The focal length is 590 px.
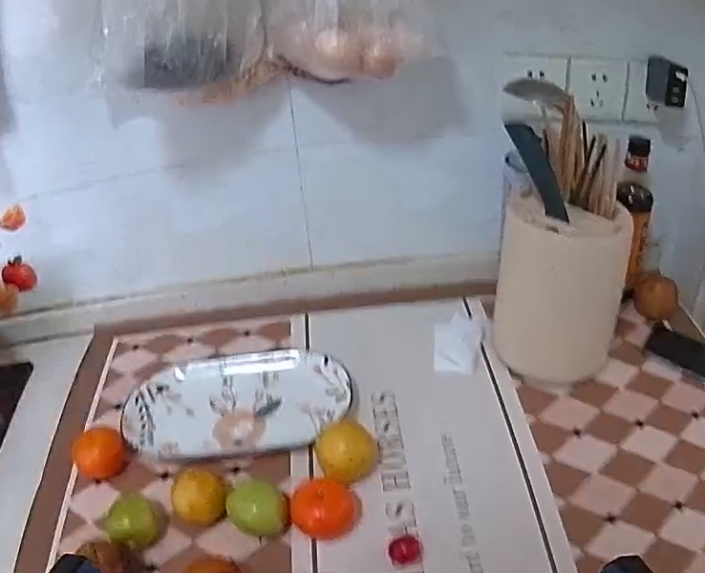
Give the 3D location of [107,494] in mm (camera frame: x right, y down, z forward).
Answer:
(-277, 224, 590)

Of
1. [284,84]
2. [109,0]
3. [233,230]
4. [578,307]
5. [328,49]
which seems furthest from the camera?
[233,230]

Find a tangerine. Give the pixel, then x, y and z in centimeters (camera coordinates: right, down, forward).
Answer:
[323, 509], at (-2.7, 20.6, 51.9)

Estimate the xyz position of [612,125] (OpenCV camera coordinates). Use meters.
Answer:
(0.354, -0.234, 0.742)

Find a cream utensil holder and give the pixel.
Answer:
[560, 297]

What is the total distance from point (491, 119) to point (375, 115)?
0.493ft

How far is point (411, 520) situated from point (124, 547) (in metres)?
0.294

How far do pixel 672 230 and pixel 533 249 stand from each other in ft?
1.305

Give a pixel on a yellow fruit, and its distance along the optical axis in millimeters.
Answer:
(347, 450), 565 millimeters

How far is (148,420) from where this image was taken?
0.666 m

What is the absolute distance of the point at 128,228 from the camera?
2.561ft

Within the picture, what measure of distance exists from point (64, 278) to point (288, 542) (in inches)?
21.03

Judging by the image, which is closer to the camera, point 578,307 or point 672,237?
point 578,307

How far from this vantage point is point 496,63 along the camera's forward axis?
0.693 m

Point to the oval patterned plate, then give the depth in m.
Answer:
(240,407), 0.680 m

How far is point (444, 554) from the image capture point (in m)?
0.506

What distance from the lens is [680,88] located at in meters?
0.653

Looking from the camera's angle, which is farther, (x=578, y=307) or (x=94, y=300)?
(x=94, y=300)

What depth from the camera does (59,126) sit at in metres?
0.681

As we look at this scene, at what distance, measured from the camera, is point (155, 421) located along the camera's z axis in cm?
66.8

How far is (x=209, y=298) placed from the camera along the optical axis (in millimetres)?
846

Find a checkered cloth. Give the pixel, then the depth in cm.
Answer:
(641, 469), 56.5 cm
